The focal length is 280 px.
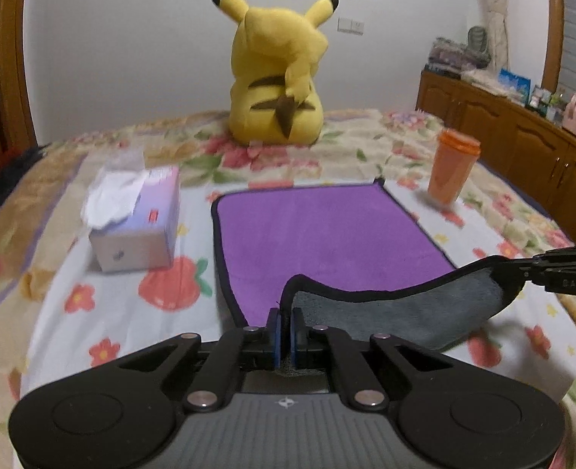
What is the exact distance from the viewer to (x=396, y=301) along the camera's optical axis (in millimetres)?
223

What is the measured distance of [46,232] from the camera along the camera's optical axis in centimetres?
34.0

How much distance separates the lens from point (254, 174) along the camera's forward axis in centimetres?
54.7

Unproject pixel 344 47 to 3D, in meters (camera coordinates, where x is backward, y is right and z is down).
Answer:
(-1.440, 0.342, -1.151)

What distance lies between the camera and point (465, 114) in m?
1.348

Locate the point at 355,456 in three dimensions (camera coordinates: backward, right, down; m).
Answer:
(-0.039, 0.012, 0.040)

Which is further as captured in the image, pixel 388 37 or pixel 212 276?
pixel 388 37

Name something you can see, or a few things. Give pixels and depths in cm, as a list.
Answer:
- yellow Pikachu plush [281, 73]: 57.5 cm
- orange tumbler [453, 164]: 40.5 cm
- tissue box [136, 225]: 26.3 cm
- flowered bedspread [106, 302]: 24.7 cm
- wooden cabinet [514, 134]: 103.4 cm

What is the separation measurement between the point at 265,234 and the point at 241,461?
12.57 inches

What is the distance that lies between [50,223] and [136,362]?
461 millimetres

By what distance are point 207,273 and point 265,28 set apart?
520mm

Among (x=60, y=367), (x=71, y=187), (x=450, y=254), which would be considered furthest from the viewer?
(x=71, y=187)

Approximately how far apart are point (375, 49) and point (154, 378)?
1965mm

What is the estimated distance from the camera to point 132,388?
56 millimetres

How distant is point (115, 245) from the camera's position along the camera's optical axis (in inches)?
10.30

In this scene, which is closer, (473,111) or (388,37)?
(473,111)

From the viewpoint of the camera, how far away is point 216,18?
1165mm

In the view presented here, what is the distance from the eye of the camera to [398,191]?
0.496m
